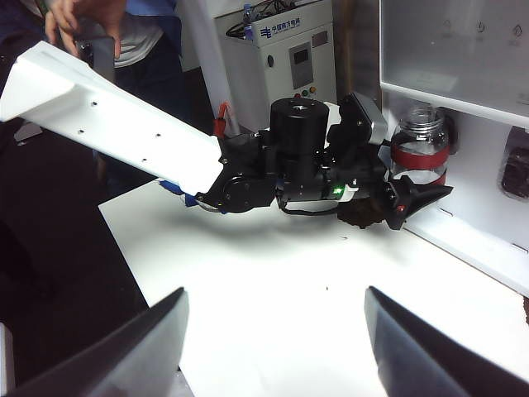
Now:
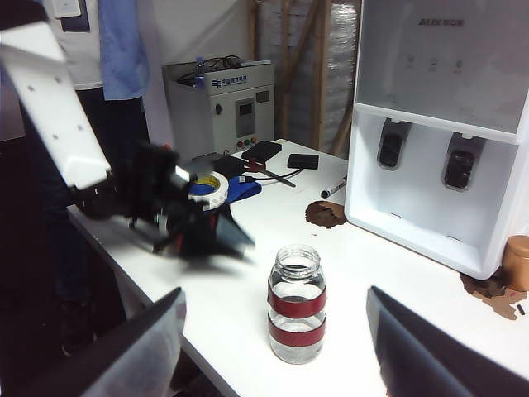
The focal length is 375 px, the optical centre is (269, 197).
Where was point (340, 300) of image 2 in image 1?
[361, 333]
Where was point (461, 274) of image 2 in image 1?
[524, 298]
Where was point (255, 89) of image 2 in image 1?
[310, 32]
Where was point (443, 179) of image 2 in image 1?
[500, 184]
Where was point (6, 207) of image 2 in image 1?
[88, 174]
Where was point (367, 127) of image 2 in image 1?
[401, 110]
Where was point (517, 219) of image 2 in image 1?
out of view
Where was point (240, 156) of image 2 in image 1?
hidden
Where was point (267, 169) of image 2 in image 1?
hidden
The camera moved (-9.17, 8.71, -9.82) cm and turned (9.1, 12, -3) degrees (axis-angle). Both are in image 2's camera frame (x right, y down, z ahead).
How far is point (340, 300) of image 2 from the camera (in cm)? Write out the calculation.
In image 1: (361, 333)
Lens distortion: small
Without the rotation = (361, 333) rotated by (-9.1, -12, 3) degrees = (275, 403)
Shift in y = 403 - 300 = 103 px
Pixels from centre = 403 - 197 = 206 px
Depth = (focal length · move down - pixels from centre · move ahead) / shift = (375 · 8.71 - 206 · (-9.82)) / 103 = (3266.25 - (-2022.92)) / 103 = 5289.17 / 103 = 51.4 cm
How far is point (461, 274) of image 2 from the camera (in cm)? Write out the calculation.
In image 1: (524, 298)
Lens distortion: small
Without the rotation = (524, 298) rotated by (-9.1, -12, 3) degrees = (426, 361)
Shift in y = 361 - 274 = 87 px
Pixels from centre = 361 - 197 = 164 px
Depth = (focal length · move down - pixels from centre · move ahead) / shift = (375 · 8.71 - 164 · (-9.82)) / 87 = (3266.25 - (-1610.48)) / 87 = 4876.73 / 87 = 56.1 cm
